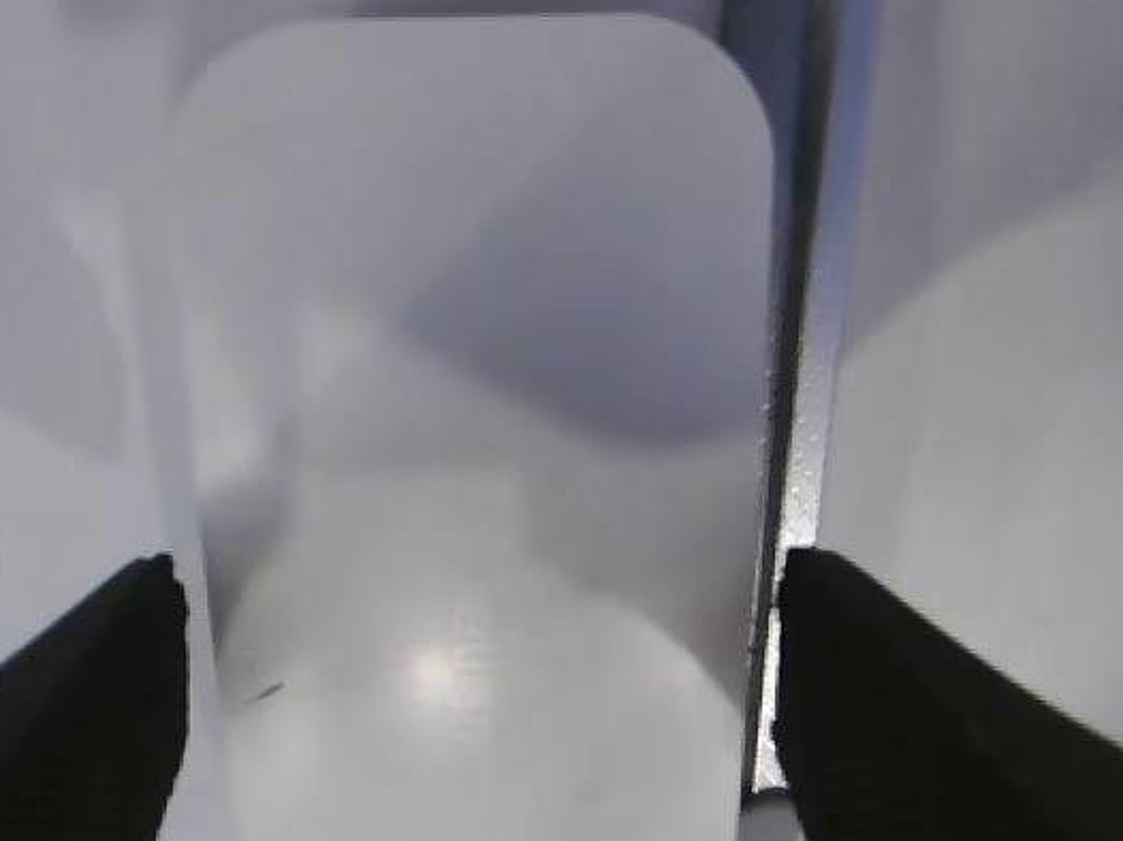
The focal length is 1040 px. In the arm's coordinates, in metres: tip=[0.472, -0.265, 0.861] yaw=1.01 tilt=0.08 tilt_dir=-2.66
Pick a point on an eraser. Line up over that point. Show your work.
Eraser: at (470, 462)
Where the gripper would land: (476, 600)
Offset right in the image ≈ -0.001 m
Offset up in the image ≈ 0.018 m
Image right, in the arm's axes = (cos(yaw), sin(yaw)) = (cos(1.01), sin(1.01)) = (0.532, 0.847)
Image up, in the arm's axes = (-sin(yaw), cos(yaw)) = (-0.847, 0.532)
Move = offset right × image right + offset up × image up = -0.001 × (0.532, 0.847) + 0.018 × (-0.847, 0.532) = (-0.016, 0.009) m
Target = tip + move = (0.472, -0.265) + (-0.016, 0.009) = (0.456, -0.256) m
Length of the move = √((-0.016)² + 0.009²) = 0.018 m
Already lined up (within 0.02 m)? 0.018 < 0.02, so yes
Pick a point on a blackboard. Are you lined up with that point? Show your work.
Blackboard: at (481, 417)
Where the gripper would land: (476, 600)
Offset right in the image ≈ 0.000 m
Offset up in the image ≈ 0.024 m
Image right, in the arm's axes = (cos(yaw), sin(yaw)) = (cos(1.01), sin(1.01)) = (0.532, 0.847)
Image up, in the arm's axes = (-sin(yaw), cos(yaw)) = (-0.847, 0.532)
Move = offset right × image right + offset up × image up = 0.000 × (0.532, 0.847) + 0.024 × (-0.847, 0.532) = (-0.020, 0.013) m
Target = tip + move = (0.472, -0.265) + (-0.020, 0.013) = (0.452, -0.252) m
Length of the move = √((-0.020)² + 0.013²) = 0.024 m
Lined up (within 0.02 m)? 0.024 ≥ 0.02, so no
